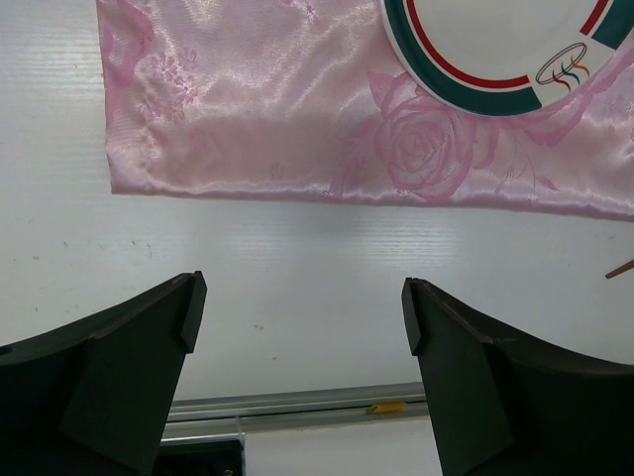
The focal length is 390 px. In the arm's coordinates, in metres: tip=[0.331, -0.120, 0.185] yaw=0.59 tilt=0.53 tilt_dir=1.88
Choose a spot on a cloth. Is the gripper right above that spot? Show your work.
Cloth: at (261, 99)
Spot straight below the gripper: (276, 186)
Error right in the image ≈ -0.010 m
Error up in the image ≈ 0.063 m
Image right, in the arm's axes = (cos(yaw), sin(yaw)) = (cos(0.59), sin(0.59)) = (0.831, 0.556)
Image up, in the arm's axes = (-sin(yaw), cos(yaw)) = (-0.556, 0.831)
Move = error right × image right + error up × image up = -0.010 × (0.831, 0.556) + 0.063 × (-0.556, 0.831) = (-0.043, 0.047) m
New position = tip + move = (0.331, -0.120) + (-0.043, 0.047) = (0.288, -0.073) m
Length of the move = √((-0.043)² + 0.047²) = 0.064 m
Lined up (within 0.02 m)? 0.064 ≥ 0.02, so no
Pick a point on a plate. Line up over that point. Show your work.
Plate: at (489, 57)
Spot straight below the gripper: (276, 186)
Error right in the image ≈ 0.159 m
Error up in the image ≈ 0.093 m
Image right, in the arm's axes = (cos(yaw), sin(yaw)) = (cos(0.59), sin(0.59)) = (0.831, 0.556)
Image up, in the arm's axes = (-sin(yaw), cos(yaw)) = (-0.556, 0.831)
Move = error right × image right + error up × image up = 0.159 × (0.831, 0.556) + 0.093 × (-0.556, 0.831) = (0.080, 0.166) m
New position = tip + move = (0.331, -0.120) + (0.080, 0.166) = (0.411, 0.046) m
Length of the move = √(0.080² + 0.166²) = 0.184 m
Lined up before the move (within 0.02 m)? 0.184 ≥ 0.02, so no
